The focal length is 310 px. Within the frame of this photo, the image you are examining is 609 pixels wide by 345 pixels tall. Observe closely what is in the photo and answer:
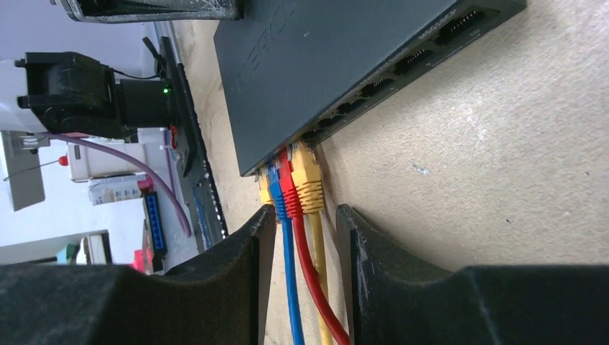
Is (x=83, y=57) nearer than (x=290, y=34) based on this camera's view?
No

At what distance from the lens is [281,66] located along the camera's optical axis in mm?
138

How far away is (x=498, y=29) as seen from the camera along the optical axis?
86 mm

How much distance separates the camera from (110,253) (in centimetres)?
216.2

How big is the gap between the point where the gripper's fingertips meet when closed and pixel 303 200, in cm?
1.6

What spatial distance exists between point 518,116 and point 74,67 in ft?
1.349

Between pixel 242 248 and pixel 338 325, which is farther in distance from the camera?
pixel 338 325

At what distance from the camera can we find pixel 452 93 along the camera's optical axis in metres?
0.100

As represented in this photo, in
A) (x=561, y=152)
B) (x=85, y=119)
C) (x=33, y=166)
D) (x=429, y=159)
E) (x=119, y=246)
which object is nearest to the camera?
(x=561, y=152)

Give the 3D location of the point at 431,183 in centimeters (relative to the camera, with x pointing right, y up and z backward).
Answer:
(4.3, -0.2, -11.0)

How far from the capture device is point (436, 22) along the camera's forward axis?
76mm

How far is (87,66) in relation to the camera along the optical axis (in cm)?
34.6

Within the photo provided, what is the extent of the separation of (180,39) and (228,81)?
26.1 centimetres

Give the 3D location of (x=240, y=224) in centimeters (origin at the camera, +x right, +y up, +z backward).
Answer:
(-6.3, -4.3, -28.3)

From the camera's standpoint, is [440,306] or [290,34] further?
[290,34]

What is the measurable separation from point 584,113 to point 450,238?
5.2 cm

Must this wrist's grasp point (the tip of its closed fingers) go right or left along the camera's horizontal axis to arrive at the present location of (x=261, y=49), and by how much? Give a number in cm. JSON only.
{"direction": "left", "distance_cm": 2.2}

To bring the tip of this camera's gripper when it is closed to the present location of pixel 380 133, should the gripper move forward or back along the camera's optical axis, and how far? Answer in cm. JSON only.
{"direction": "back", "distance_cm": 2.0}

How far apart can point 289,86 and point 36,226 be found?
2.596 m

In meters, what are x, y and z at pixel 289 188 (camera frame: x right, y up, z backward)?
(-0.010, -0.006, -0.159)

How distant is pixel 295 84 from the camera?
5.12 inches

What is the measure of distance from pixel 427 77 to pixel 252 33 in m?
0.095

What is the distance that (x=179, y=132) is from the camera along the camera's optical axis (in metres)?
0.399

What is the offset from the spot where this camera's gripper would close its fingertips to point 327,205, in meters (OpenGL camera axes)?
(0.011, 0.011, -0.017)

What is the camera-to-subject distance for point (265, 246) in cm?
10.9

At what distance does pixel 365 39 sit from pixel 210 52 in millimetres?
253

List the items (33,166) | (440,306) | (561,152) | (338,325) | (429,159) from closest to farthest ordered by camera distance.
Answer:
(440,306), (561,152), (429,159), (338,325), (33,166)
